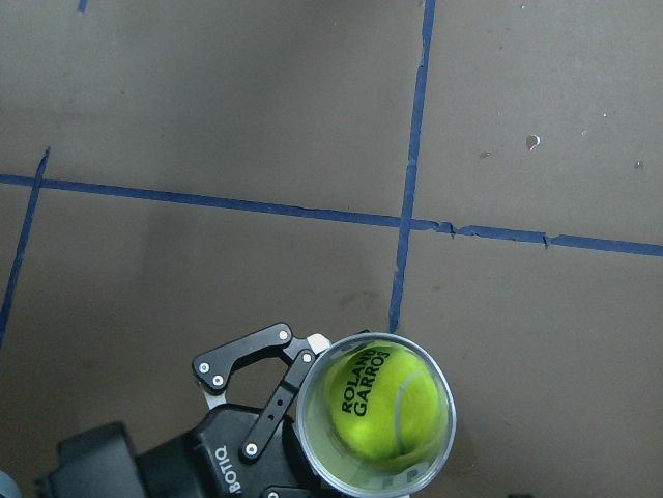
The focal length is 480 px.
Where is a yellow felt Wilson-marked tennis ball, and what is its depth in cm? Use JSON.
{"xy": [387, 414], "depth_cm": 25.3}
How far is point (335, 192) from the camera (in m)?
0.470
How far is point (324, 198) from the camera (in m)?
0.470
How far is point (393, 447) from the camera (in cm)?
25.2
